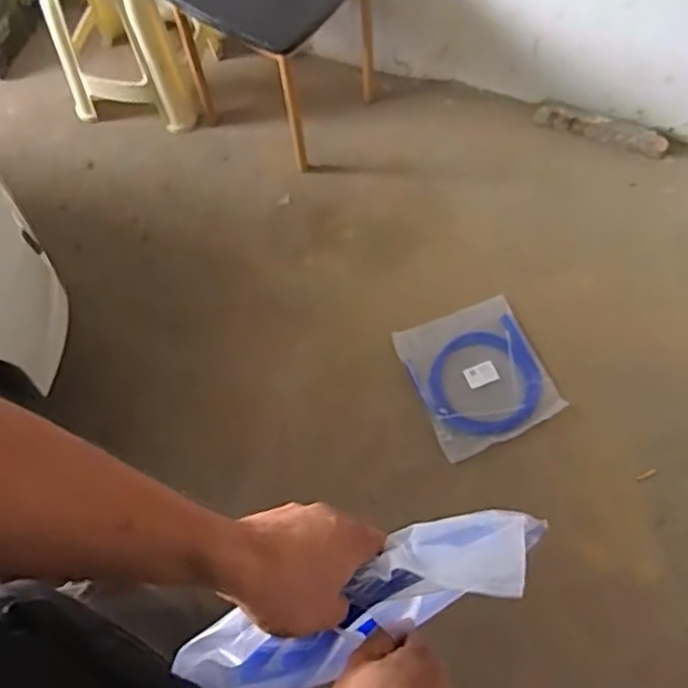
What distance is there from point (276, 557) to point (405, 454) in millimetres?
1168

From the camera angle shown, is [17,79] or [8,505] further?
[17,79]

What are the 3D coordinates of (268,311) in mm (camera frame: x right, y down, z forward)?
(-187, -74, 1708)

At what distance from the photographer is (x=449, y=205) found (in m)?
1.749

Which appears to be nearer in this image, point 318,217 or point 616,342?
point 616,342

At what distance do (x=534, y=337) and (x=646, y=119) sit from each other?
2.196 ft

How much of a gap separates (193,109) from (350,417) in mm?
969

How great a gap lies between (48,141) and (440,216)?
1.107 m

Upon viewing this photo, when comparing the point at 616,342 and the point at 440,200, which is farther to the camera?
the point at 440,200

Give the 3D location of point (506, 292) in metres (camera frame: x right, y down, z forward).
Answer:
(0.382, -0.115, 1.601)

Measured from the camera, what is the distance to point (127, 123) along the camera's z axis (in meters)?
1.953

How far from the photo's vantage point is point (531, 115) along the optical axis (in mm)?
1839

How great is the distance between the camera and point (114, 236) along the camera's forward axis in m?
1.805

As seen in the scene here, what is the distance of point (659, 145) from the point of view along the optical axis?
1.764 metres

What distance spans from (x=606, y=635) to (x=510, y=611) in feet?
0.602

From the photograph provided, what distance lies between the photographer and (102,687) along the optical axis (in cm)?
34.6

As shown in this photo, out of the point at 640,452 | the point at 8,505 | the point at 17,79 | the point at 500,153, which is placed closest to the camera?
the point at 8,505

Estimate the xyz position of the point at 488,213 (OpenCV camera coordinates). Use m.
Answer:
(0.357, -0.314, 1.707)

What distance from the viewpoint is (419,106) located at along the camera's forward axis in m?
1.904

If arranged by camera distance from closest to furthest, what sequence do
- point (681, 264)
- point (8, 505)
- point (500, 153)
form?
point (8, 505) < point (681, 264) < point (500, 153)

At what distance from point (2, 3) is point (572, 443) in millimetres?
1915

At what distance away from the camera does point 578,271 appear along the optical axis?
1.618 m

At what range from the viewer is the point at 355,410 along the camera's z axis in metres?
1.602
